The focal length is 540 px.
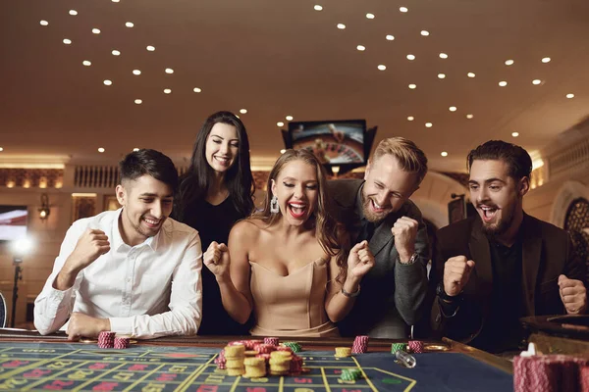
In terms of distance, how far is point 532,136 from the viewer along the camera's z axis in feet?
28.0

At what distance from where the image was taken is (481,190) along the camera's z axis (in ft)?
8.44

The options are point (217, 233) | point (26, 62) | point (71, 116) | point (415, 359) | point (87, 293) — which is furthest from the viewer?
point (71, 116)

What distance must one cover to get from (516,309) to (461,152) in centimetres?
754

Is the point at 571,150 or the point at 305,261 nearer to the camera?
the point at 305,261

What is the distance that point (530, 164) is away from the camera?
261 centimetres

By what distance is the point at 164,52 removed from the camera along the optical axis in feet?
18.5

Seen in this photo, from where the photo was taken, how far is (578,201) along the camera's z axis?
871 centimetres

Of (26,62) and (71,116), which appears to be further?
(71,116)

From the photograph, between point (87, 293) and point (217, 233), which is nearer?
point (87, 293)

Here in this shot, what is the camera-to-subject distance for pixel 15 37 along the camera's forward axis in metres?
5.35

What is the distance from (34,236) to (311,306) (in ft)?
33.8

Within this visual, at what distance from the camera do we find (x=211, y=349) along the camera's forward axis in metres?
1.72

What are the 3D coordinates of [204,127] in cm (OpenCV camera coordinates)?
(-50, -38, 297)

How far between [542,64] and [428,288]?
4254mm

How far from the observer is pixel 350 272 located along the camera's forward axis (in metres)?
2.20

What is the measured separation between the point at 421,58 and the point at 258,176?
5703mm

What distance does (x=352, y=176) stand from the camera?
35.2ft

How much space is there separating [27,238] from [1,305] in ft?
29.9

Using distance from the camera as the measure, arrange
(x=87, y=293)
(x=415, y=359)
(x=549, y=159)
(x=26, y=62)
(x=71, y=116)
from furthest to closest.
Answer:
(x=549, y=159) > (x=71, y=116) > (x=26, y=62) > (x=87, y=293) > (x=415, y=359)

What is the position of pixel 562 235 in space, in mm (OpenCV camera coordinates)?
(1314, 195, 2621)

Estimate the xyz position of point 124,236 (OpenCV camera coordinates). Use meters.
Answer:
(-0.75, 0.18, 2.37)

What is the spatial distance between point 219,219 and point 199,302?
673mm
